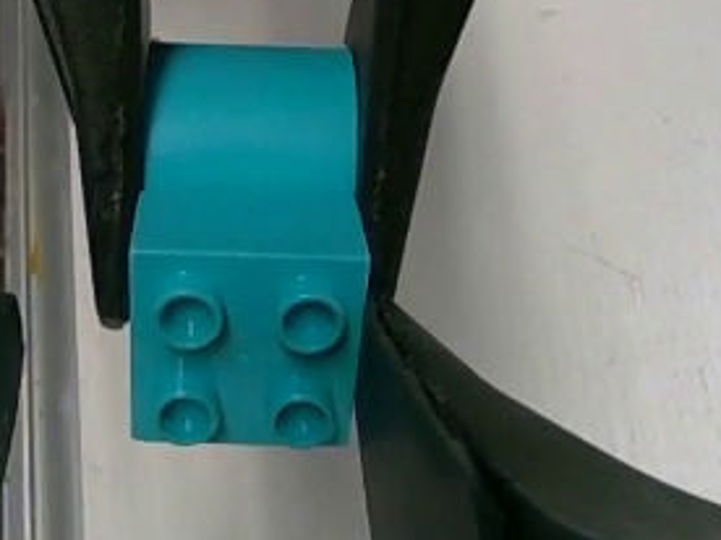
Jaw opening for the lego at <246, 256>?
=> 31 millimetres
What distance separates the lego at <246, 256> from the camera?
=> 134 millimetres
